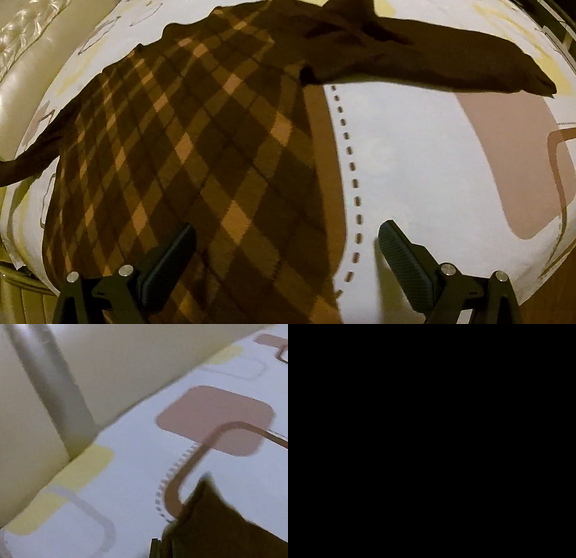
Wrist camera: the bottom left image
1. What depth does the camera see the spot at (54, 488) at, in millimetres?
About 333 millimetres.
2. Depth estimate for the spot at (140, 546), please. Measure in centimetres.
The depth is 23.6 centimetres.
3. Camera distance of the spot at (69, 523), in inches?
Somewhere near 11.0 inches.
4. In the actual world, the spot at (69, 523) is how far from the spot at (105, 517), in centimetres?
About 5.4 centimetres, straight-line.
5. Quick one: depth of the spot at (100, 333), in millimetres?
Looks like 372 millimetres.
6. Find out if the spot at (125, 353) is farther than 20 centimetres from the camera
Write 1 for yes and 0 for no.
1
